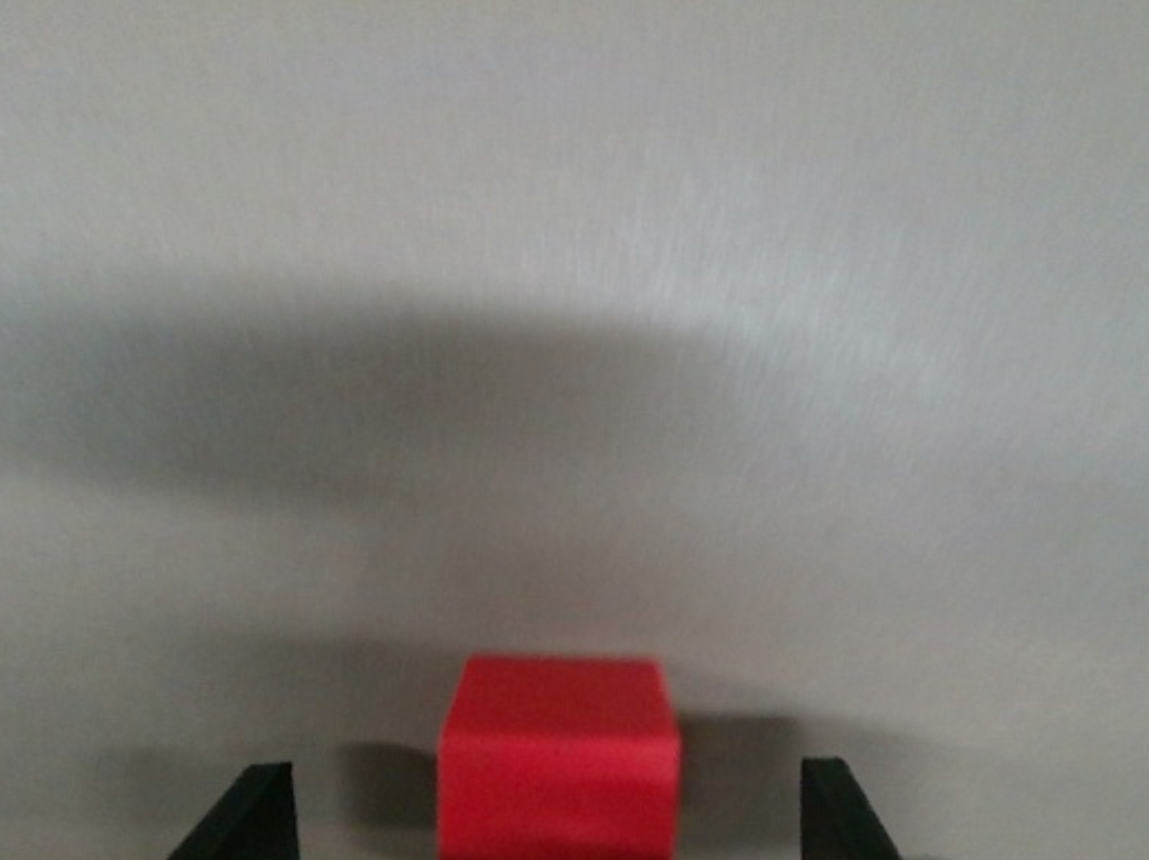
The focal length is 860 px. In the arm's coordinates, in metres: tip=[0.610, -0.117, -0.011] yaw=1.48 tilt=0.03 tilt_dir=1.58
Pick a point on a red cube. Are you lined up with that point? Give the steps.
Red cube: pixel (558, 761)
Spot straight below the gripper: (549, 776)
Offset right in the image ~ 0.003 m
Offset up in the image ~ 0.021 m
Image right, in the arm's axes = (cos(yaw), sin(yaw)) = (cos(1.48), sin(1.48)) = (0.091, 0.996)
Image up, in the arm's axes = (-sin(yaw), cos(yaw)) = (-0.996, 0.091)
Move = offset right * image right + offset up * image up = 0.003 * (0.091, 0.996) + 0.021 * (-0.996, 0.091) = (-0.021, 0.005) m
Target = tip + move = (0.610, -0.117) + (-0.021, 0.005) = (0.589, -0.112) m
Length of the move = sqrt((-0.021)**2 + 0.005**2) = 0.022 m
Lined up (within 0.02 m)? 0.022 >= 0.02, so no
